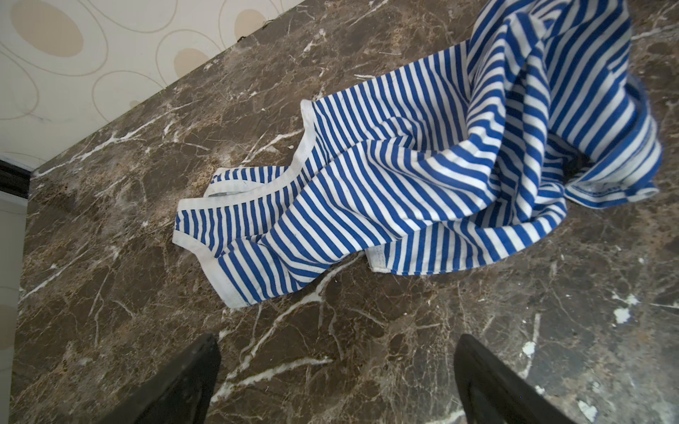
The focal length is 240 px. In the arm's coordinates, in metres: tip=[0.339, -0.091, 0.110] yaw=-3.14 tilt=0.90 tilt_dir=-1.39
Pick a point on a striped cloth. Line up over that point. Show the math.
Striped cloth: pixel (423, 177)
Spot straight below the gripper: (365, 333)
Gap right in the image ≈ 0.050 m
Gap up in the image ≈ 0.092 m
Image right, in the arm's axes = (cos(yaw), sin(yaw)) = (cos(-3.14), sin(-3.14)) = (-1.000, -0.002)
Image up, in the arm's axes = (-sin(yaw), cos(yaw)) = (0.002, -1.000)
Move = gap right × image right + gap up × image up = 0.050 × (-1.000, -0.002) + 0.092 × (0.002, -1.000) = (-0.050, -0.092) m
Goal = tip + move = (0.339, -0.091) + (-0.050, -0.092) = (0.289, -0.183) m
Length of the move = √((-0.050)² + (-0.092)²) = 0.105 m
Lined up before moving (within 0.02 m)? 0.105 ≥ 0.02, so no
